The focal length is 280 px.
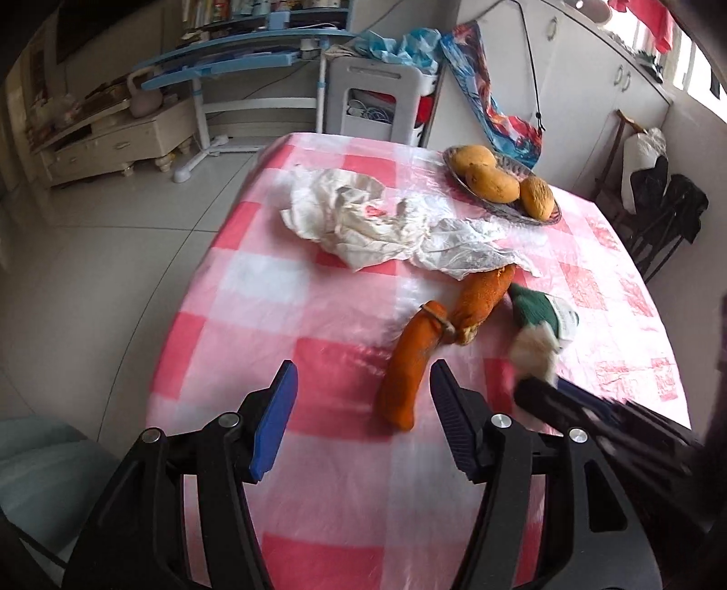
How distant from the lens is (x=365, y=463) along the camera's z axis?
11.6cm

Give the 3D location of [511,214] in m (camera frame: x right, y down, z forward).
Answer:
(0.151, -0.081, 0.245)

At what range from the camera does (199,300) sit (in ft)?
0.505

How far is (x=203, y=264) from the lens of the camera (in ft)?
0.560

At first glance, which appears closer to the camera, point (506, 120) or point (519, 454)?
point (519, 454)

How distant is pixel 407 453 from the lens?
0.396 feet

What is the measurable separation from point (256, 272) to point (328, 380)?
0.282ft

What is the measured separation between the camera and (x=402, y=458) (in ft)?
0.391

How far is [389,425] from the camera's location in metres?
0.129

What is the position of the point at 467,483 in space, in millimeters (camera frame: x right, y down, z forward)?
(54, 96, 112)

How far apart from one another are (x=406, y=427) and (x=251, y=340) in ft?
0.309

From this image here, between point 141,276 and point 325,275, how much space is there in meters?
0.815

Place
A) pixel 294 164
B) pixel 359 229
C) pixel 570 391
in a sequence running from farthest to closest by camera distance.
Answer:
pixel 294 164
pixel 359 229
pixel 570 391

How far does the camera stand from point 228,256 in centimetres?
17.8

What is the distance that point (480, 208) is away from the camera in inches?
10.06

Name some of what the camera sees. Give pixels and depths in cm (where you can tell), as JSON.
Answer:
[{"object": "white stool", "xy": [377, 100], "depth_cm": 86.6}, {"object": "blue desk", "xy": [236, 64]}, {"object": "orange peel strip", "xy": [409, 363], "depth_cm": 13.3}]

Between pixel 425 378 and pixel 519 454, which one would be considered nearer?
pixel 519 454

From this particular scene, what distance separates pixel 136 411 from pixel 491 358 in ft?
2.309
